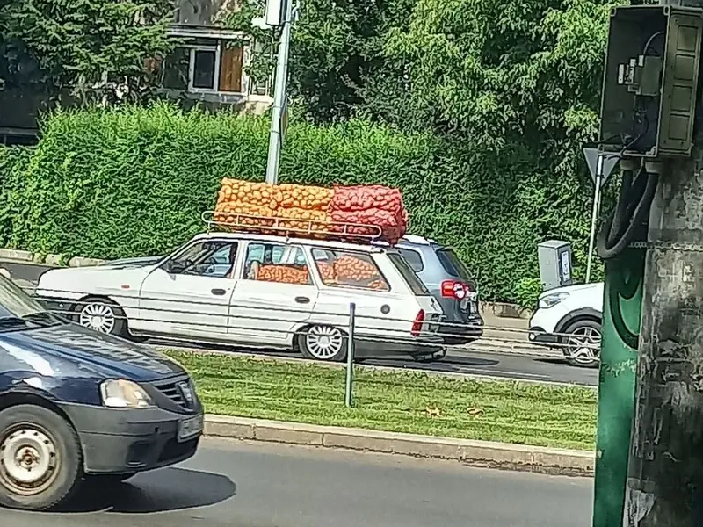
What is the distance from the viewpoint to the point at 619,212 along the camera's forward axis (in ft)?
12.9

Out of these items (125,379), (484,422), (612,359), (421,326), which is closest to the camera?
(612,359)

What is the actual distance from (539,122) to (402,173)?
2.92 metres

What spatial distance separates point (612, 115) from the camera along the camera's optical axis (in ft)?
12.5

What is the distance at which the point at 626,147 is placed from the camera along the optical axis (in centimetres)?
370

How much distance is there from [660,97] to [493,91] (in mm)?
21005

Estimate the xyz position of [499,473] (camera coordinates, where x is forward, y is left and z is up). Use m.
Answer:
(10.29, -1.17, -1.66)

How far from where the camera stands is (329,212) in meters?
16.2

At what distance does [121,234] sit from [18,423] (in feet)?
66.6

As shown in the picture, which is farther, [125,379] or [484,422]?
[484,422]

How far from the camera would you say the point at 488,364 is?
55.1 ft

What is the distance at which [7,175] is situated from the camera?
30.0 metres

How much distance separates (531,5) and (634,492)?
21.0 meters

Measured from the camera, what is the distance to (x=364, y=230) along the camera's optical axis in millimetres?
16031

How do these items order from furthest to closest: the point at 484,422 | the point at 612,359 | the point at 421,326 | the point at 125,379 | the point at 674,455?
the point at 421,326, the point at 484,422, the point at 125,379, the point at 612,359, the point at 674,455

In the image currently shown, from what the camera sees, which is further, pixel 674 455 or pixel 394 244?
pixel 394 244

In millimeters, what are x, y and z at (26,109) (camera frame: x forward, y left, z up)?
(39531, 9853, 4680)

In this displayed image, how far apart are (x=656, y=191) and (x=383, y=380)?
1056cm

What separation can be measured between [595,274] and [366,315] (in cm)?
965

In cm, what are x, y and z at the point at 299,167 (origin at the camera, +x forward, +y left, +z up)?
(2652, 106, 196)

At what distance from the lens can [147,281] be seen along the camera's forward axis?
16.5 m

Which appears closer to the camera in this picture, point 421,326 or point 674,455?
point 674,455

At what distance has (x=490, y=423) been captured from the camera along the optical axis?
464 inches
